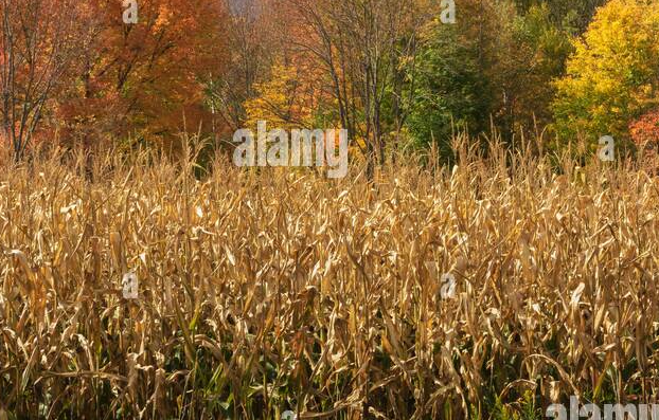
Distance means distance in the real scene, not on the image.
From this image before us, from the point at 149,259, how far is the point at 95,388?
3.04 feet

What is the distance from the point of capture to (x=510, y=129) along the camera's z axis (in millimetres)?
40138

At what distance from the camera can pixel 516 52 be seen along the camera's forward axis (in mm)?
40650

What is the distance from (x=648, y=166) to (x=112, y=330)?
19.3 ft

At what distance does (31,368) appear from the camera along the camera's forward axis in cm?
549

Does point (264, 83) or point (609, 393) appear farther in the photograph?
point (264, 83)

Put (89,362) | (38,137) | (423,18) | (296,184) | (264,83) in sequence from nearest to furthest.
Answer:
(89,362), (296,184), (38,137), (423,18), (264,83)

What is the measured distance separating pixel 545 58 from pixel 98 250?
39.7 metres

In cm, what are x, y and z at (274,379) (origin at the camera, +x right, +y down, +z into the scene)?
(-30, 93, 567)

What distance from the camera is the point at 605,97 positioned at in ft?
128

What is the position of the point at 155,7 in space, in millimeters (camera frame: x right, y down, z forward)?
(-5657, -6565, 33271)

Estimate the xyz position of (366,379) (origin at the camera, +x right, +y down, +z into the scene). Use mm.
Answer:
(189, 884, 5412)

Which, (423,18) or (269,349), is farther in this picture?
(423,18)

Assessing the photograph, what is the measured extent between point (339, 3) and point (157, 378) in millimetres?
27887

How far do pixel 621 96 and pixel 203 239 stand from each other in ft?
114

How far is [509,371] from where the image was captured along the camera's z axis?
5.81 m

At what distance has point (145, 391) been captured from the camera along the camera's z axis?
5.54 m

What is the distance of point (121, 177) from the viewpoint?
839cm

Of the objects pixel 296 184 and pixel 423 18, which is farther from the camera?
pixel 423 18

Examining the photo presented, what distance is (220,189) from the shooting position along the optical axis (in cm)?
798

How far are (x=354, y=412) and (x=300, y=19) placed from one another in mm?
28928

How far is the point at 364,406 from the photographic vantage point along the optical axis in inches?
217

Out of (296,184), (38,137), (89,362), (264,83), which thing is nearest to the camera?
(89,362)
